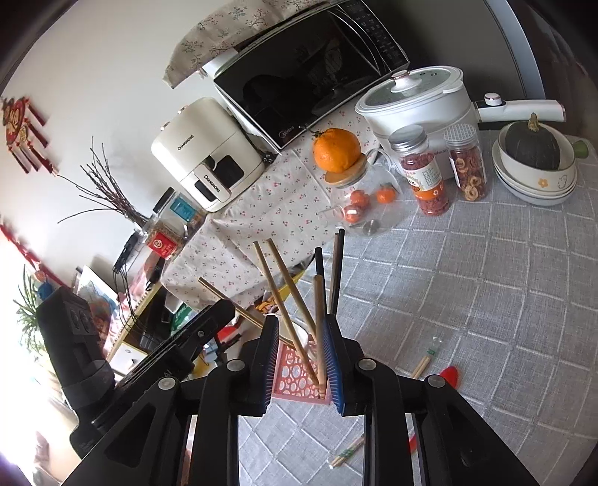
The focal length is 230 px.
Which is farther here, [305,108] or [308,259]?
[308,259]

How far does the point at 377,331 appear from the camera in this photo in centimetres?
30.0

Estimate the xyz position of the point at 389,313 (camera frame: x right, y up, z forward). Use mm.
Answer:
(126, -71, 303)

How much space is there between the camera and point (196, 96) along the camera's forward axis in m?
0.59

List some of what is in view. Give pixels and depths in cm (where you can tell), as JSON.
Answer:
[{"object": "squash", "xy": [534, 164]}, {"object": "holder", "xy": [299, 374], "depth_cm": 25.2}]

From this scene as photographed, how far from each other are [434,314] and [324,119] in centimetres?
50.9

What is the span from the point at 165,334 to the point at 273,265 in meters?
0.63

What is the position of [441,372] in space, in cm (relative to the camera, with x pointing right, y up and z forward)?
(16.2, -12.6, 20.7)

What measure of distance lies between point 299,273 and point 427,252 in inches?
17.26

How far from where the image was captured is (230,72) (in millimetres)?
352

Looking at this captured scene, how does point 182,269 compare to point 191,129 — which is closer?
point 191,129

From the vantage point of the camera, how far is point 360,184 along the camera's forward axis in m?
0.35

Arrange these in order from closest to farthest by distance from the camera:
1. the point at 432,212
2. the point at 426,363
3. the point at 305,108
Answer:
the point at 426,363, the point at 432,212, the point at 305,108

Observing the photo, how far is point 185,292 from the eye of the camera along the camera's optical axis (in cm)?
70.3

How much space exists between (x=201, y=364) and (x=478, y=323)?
1.13m

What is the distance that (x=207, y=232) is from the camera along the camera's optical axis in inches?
24.28

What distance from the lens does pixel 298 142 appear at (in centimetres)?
53.3

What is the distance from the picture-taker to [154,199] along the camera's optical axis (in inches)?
30.43
